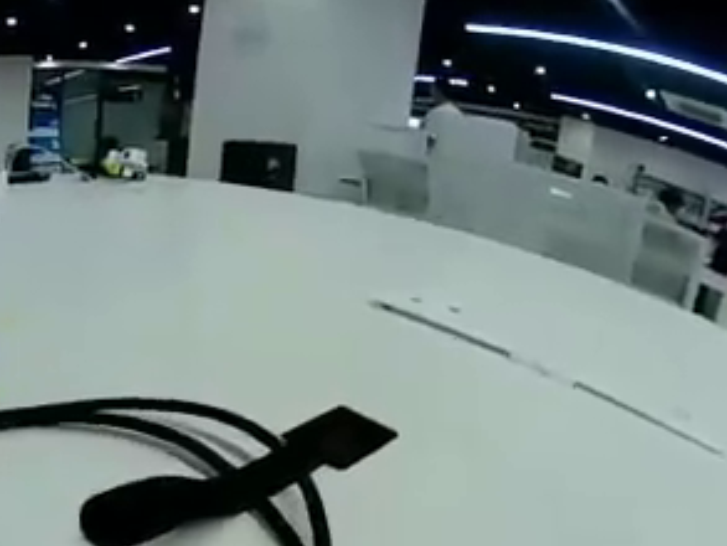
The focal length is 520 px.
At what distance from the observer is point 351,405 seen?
0.255 metres

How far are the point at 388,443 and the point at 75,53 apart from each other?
23.022ft

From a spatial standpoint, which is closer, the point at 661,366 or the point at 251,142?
the point at 661,366

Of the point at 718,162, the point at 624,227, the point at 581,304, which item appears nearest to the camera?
the point at 581,304

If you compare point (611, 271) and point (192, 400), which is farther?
point (611, 271)

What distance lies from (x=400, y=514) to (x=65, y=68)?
23.401ft

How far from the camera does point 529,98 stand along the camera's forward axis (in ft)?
19.471

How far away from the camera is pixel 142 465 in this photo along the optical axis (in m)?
0.178

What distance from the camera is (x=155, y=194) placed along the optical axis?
1.069 metres

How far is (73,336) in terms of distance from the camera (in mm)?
290

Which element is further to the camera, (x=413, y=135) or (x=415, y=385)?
(x=413, y=135)

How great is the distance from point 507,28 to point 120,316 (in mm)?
5301

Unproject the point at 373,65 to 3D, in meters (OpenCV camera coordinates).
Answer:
(0.092, -1.363, 3.215)

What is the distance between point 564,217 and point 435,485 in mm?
920

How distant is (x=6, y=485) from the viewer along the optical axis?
149mm

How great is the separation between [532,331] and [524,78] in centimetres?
627.8

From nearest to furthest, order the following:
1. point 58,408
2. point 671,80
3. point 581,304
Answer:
point 58,408 < point 581,304 < point 671,80

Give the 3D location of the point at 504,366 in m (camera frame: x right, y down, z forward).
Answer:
(0.098, 0.060, 0.347)

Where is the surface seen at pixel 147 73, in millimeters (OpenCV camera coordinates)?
(-2415, -2531, 5560)

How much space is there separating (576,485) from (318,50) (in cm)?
301.3

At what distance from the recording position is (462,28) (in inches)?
196.60

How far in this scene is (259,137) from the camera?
3.081 metres

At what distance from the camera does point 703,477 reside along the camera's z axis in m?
0.238
